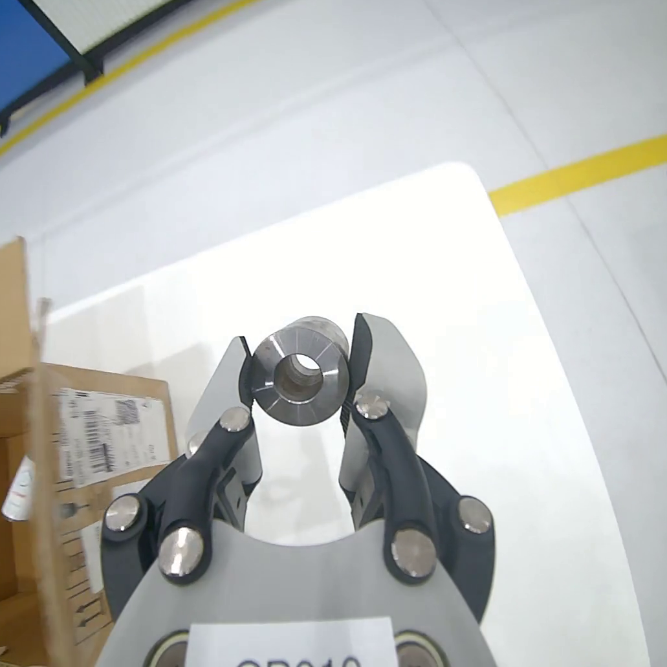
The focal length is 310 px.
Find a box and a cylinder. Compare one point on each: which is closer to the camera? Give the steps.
Box: pixel (46, 554), depth: about 20.6 cm
Cylinder: pixel (291, 378), depth: about 11.6 cm
Comparison: 11.6 < 20.6
Answer: cylinder
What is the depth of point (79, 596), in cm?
21.5
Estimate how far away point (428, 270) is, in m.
0.339
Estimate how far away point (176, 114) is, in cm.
140.7
